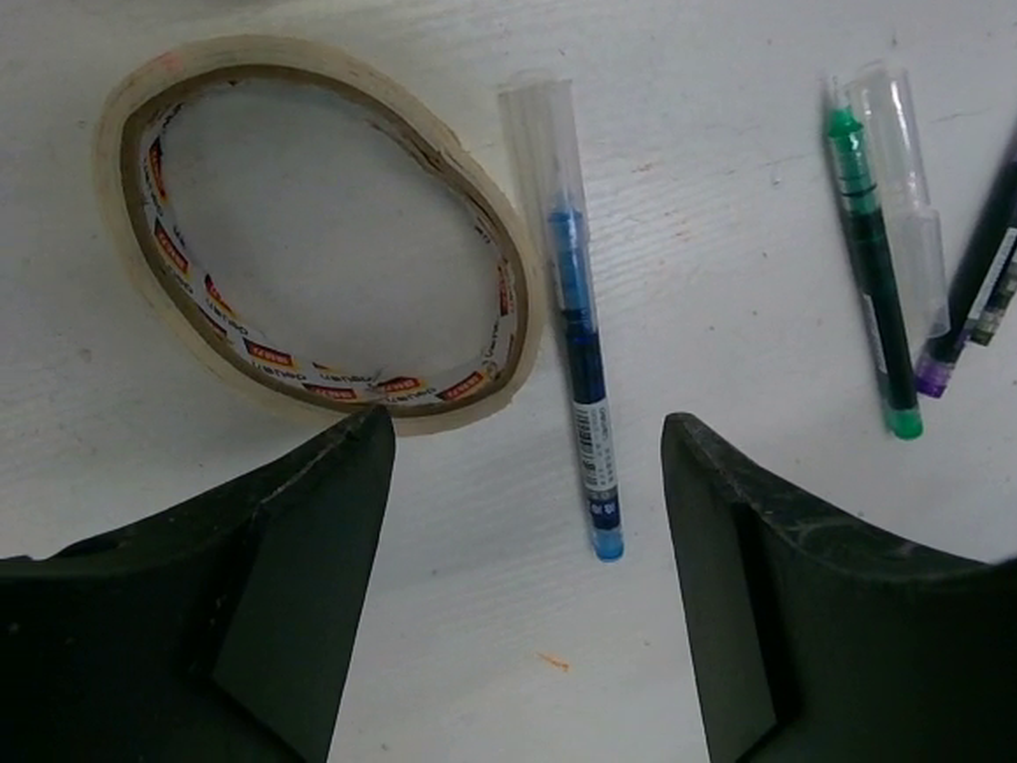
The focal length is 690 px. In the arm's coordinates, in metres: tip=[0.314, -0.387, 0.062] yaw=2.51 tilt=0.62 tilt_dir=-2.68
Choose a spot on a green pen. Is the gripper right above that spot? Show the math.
Green pen: at (873, 289)
Where the gripper would land: (494, 379)
Gap right in the image ≈ 0.118 m
Gap up in the image ≈ 0.013 m
Image right, in the arm's axes = (cos(yaw), sin(yaw)) = (cos(2.51), sin(2.51)) = (-0.807, 0.590)
Image up, in the arm's axes = (-sin(yaw), cos(yaw)) = (-0.590, -0.807)
Move = gap right × image right + gap up × image up = 0.118 × (-0.807, 0.590) + 0.013 × (-0.590, -0.807) = (-0.103, 0.059) m
Target = tip + move = (0.314, -0.387) + (-0.103, 0.059) = (0.211, -0.328) m
Length of the move = √((-0.103)² + 0.059²) = 0.119 m
Lined up (within 0.02 m)? 0.119 ≥ 0.02, so no
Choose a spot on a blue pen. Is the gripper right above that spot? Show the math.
Blue pen: at (578, 343)
Where the gripper would land: (494, 379)
Gap right in the image ≈ 0.024 m
Gap up in the image ≈ 0.005 m
Image right, in the arm's axes = (cos(yaw), sin(yaw)) = (cos(2.51), sin(2.51)) = (-0.807, 0.590)
Image up, in the arm's axes = (-sin(yaw), cos(yaw)) = (-0.590, -0.807)
Move = gap right × image right + gap up × image up = 0.024 × (-0.807, 0.590) + 0.005 × (-0.590, -0.807) = (-0.022, 0.010) m
Target = tip + move = (0.314, -0.387) + (-0.022, 0.010) = (0.292, -0.377) m
Length of the move = √((-0.022)² + 0.010²) = 0.024 m
Lined up (within 0.02 m)? 0.024 ≥ 0.02, so no
